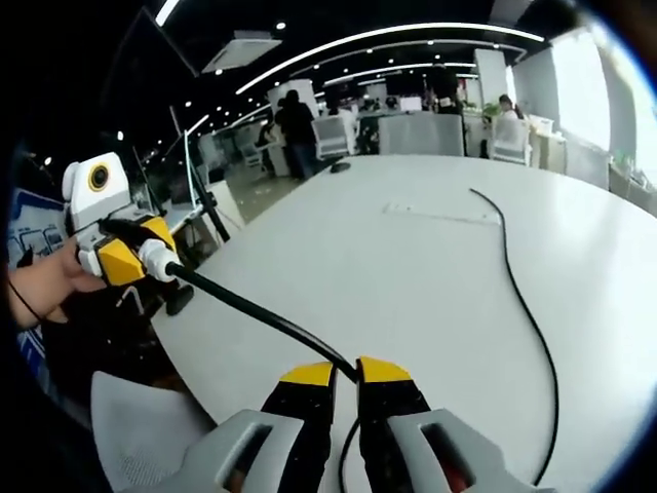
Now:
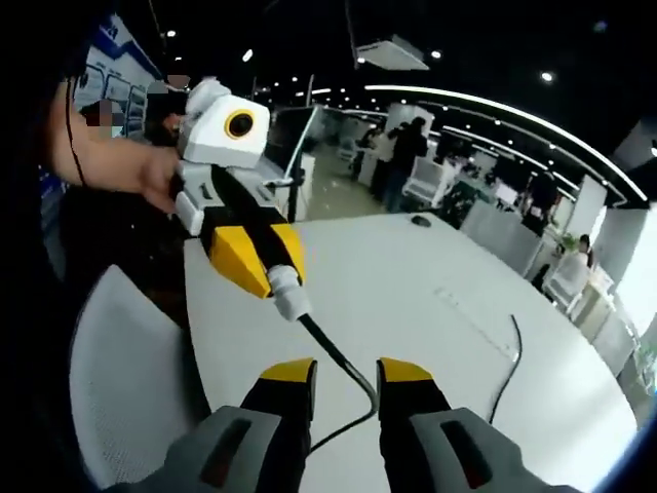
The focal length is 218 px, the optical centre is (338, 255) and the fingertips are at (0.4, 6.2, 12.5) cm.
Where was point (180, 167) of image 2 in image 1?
[76, 239]
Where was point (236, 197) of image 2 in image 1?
[115, 226]
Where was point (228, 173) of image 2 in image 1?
[110, 219]
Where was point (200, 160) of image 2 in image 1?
[86, 223]
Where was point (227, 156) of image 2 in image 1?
[103, 207]
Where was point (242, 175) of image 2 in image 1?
[121, 213]
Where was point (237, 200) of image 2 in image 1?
[115, 227]
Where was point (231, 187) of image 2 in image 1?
[112, 224]
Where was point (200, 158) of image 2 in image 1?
[85, 222]
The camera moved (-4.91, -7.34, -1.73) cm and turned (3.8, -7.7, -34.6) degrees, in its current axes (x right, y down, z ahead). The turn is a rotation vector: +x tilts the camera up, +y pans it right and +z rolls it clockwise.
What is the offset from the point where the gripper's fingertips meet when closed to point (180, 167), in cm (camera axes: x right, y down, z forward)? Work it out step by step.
Same point in image 1: (76, 239)
Lens distortion: too large to triangulate
Depth ≈ 13.3 cm
Right of the camera ≈ -13.1 cm
Down from the camera ≈ -7.2 cm
From the fingertips = (right, down, depth) - fingertips = (-13.1, -7.2, 13.3) - (0.4, 6.2, 12.5) = (-13.5, -13.4, 0.8) cm
If I closed now, would that point be between the fingertips? no
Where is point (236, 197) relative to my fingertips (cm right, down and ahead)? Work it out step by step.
Same point in image 1: (115, 226)
Lens distortion: too large to triangulate
Depth ≈ 16.3 cm
Right of the camera ≈ -8.5 cm
Down from the camera ≈ -4.8 cm
From the fingertips = (right, down, depth) - fingertips = (-8.5, -4.8, 16.3) - (0.4, 6.2, 12.5) = (-8.9, -11.0, 3.8) cm
If I closed now, would that point be between the fingertips? no
